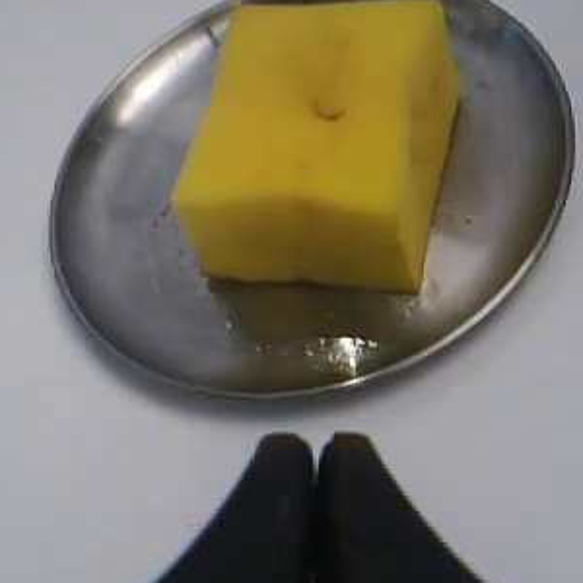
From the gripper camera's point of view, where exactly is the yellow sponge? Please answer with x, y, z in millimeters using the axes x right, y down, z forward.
(10, -63, 414)
